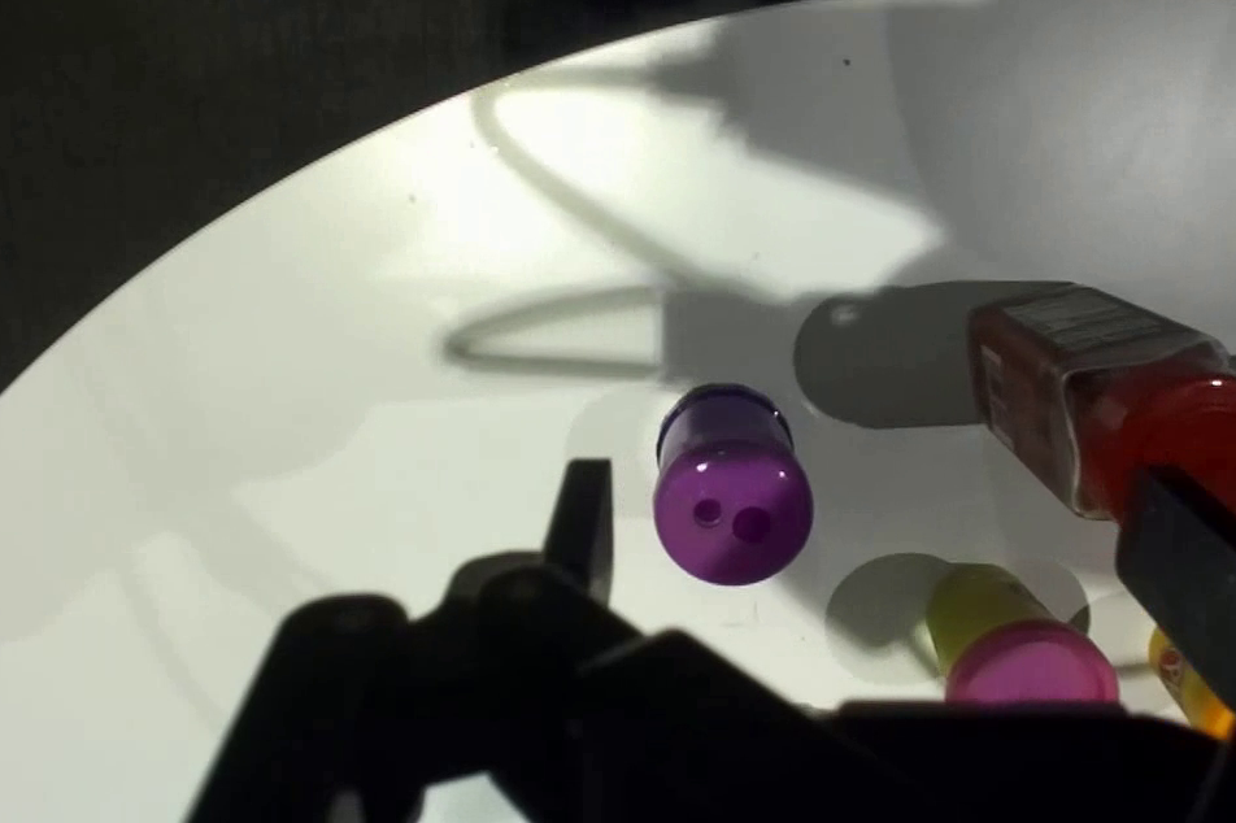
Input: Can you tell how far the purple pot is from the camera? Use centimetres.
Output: 25.0 cm.
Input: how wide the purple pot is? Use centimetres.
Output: 4.1 cm.
